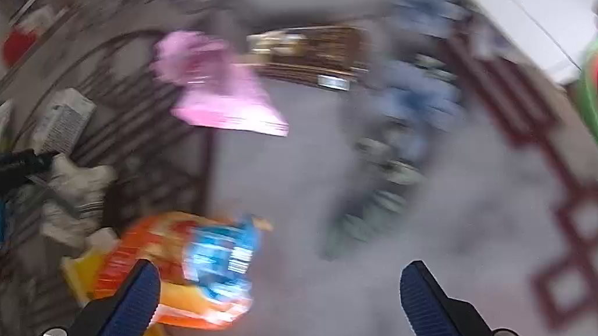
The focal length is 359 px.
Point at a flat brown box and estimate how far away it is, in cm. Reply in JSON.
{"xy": [308, 55], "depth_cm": 24.8}
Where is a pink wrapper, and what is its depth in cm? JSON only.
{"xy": [215, 90], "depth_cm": 24.7}
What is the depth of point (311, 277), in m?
0.215
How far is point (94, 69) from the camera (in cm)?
42.2
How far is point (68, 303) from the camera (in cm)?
29.0
